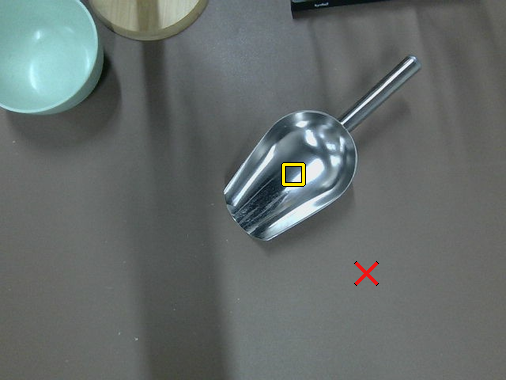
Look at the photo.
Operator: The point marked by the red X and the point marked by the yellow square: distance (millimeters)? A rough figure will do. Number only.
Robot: 131
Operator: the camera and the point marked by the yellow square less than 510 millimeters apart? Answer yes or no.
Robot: Yes
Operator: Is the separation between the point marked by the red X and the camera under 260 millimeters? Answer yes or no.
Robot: No
